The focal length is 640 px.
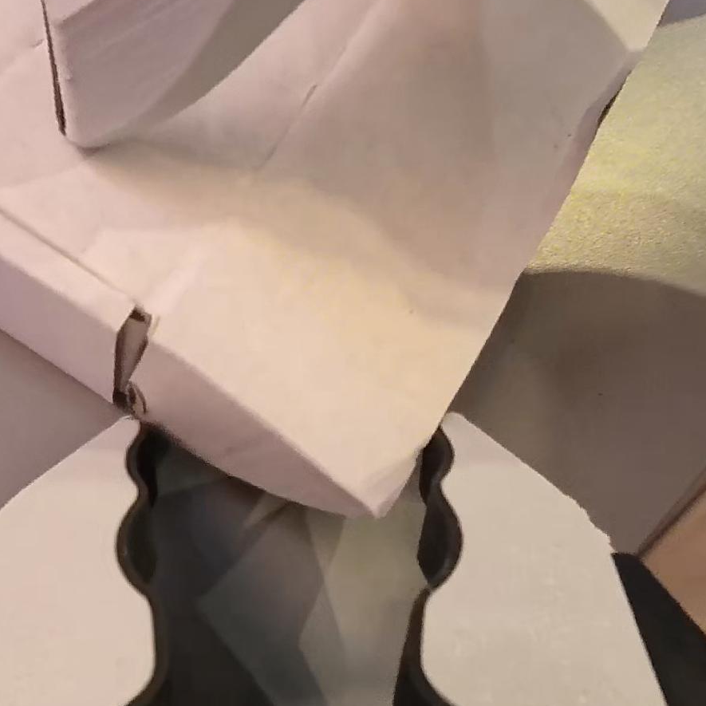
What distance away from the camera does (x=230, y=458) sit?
11.7 centimetres

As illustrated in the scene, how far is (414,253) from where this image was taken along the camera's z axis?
0.404 ft

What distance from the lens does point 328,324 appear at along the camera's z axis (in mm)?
111

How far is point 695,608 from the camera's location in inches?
8.07

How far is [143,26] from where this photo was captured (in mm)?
81

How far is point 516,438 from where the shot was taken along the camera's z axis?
0.180 m

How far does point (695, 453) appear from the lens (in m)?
0.203

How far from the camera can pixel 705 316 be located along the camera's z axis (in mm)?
220

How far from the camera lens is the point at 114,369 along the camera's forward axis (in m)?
0.110
